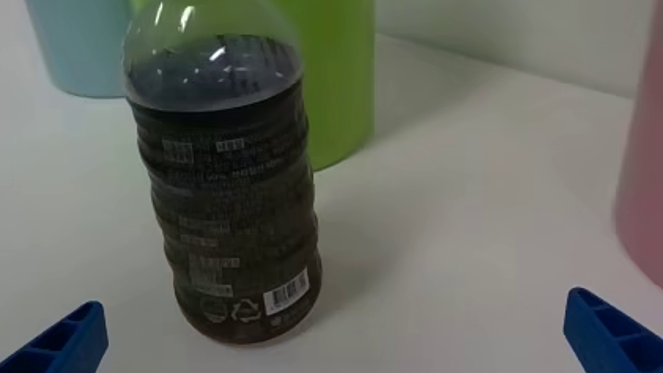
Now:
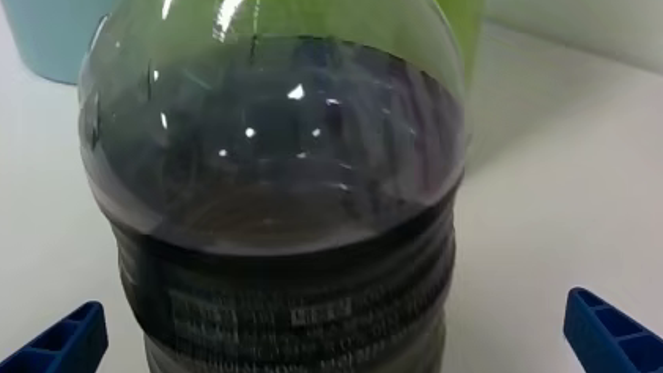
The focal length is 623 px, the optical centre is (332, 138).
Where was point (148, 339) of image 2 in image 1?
[153, 176]
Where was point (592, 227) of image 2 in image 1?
[454, 169]
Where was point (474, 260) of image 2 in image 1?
[370, 191]
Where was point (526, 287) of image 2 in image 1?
[401, 204]
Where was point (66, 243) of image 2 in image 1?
[94, 193]
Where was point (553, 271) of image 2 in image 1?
[421, 195]
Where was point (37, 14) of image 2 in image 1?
[64, 45]
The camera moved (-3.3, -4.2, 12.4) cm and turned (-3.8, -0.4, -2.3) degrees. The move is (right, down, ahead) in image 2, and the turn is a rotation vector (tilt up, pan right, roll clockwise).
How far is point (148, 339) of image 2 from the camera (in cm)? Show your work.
Match in image 1: (153, 176)
Lens distortion: small
With the camera's turn undone = (153, 176) rotated by (3.8, 0.4, 2.3) degrees = (157, 128)
Shift in y = 128 - 339 = -211 px
Pixels from centre = 128 - 138 = -10 px
Depth = (focal length * move down - pixels from centre * move ahead) / shift = (623 * (-4.2) - (-10) * 12.4) / (-211) = (-2616.6 - (-124)) / (-211) = -2492.6 / (-211) = 11.8 cm
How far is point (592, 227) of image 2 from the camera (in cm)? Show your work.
Match in image 1: (454, 169)
Lens distortion: small
With the camera's turn undone = (454, 169) rotated by (3.8, 0.4, 2.3) degrees = (458, 133)
Shift in x = 458 - 592 = -134 px
Pixels from centre = 458 - 332 = 126 px
Depth = (focal length * move right - pixels from centre * move ahead) / shift = (623 * (-3.3) - 126 * 12.4) / (-134) = (-2055.9 - 1562.4) / (-134) = -3618.3 / (-134) = 27.0 cm
